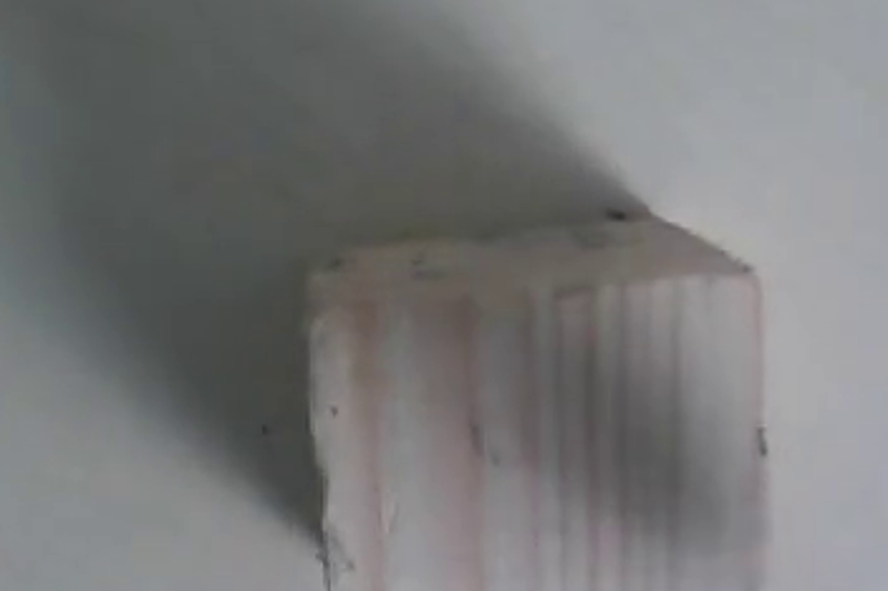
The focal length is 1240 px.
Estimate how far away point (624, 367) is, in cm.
13.0
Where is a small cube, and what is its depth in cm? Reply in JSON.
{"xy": [536, 405], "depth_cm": 13.0}
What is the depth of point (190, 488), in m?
0.181
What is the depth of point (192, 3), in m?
0.166
